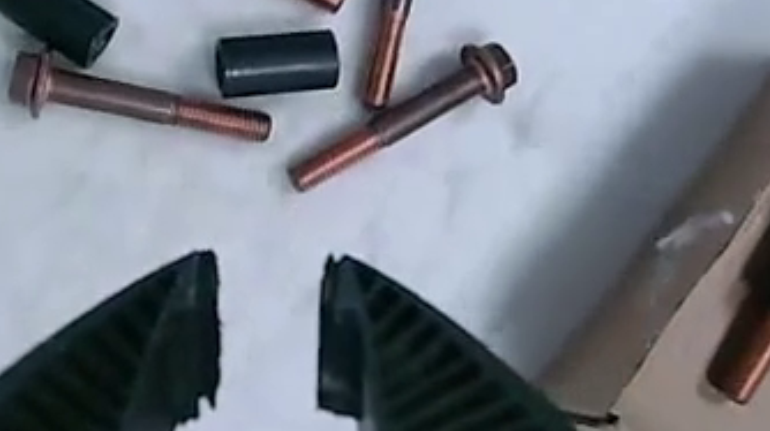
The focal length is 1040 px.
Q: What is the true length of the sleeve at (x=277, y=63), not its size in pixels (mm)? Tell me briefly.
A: About 36mm.
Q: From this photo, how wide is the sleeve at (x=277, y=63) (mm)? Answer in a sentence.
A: It's about 17mm across.
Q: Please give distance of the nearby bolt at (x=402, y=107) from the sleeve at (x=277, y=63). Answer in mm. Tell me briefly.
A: Looks like 40mm.
